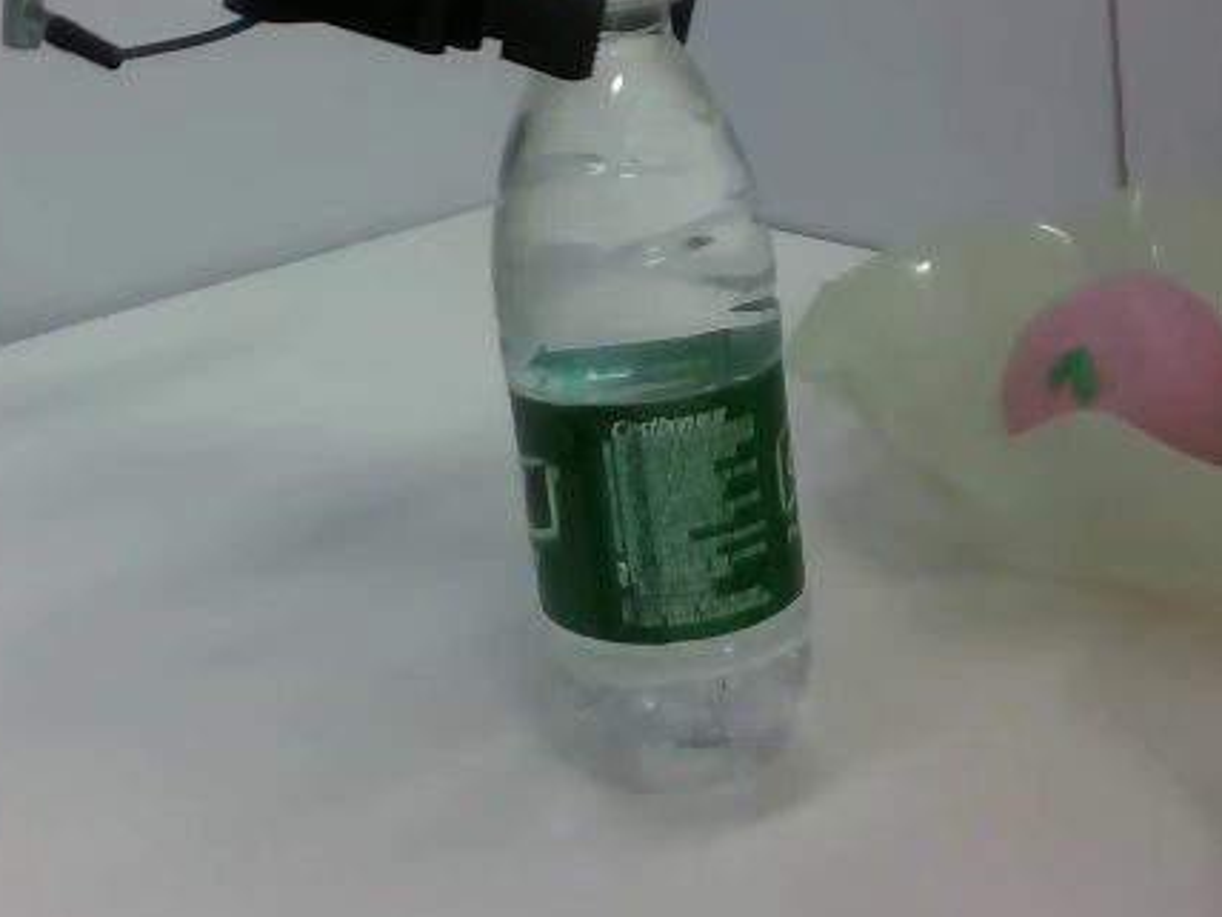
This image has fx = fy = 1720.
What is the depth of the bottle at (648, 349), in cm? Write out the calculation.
True span ≈ 6.0 cm
Edges: (506, 365), (781, 336)
Span in pixels = √((781 - 506)² + (365 - 336)²) = 277 px
Depth = focal length × true span / span in pixels = 1720 × 6.0 / 277 = 37.3 cm
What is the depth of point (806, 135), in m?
0.79
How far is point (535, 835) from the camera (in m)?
0.39
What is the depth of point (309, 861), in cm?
39.5
